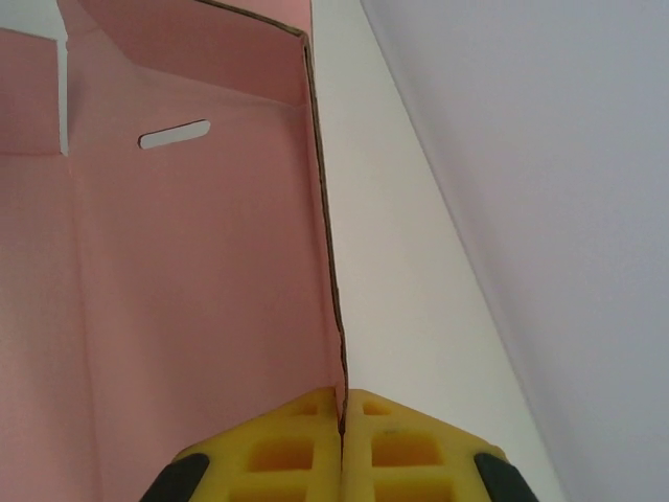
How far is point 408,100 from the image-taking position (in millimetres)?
535

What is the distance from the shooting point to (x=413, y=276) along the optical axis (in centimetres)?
40.2

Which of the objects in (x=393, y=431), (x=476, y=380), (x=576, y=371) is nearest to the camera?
(x=393, y=431)

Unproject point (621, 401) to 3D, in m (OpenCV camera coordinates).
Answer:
(0.334, 0.176, 0.474)

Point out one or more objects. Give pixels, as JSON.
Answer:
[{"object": "box", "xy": [187, 292]}]

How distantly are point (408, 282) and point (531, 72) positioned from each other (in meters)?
0.282

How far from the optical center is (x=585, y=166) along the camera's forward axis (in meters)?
0.442

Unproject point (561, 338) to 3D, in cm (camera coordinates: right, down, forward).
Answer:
(27.9, 10.8, 50.1)

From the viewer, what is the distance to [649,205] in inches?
16.30

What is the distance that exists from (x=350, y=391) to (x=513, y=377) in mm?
468

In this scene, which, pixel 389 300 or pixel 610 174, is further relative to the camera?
pixel 610 174

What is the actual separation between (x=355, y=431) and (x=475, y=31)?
531 mm

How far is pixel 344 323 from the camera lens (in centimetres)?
31.4

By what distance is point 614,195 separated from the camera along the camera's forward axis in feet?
1.415

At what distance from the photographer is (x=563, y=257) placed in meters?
0.478

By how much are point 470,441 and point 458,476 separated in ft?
0.034

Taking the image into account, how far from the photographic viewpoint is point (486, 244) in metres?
0.533

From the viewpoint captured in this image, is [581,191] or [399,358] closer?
[399,358]
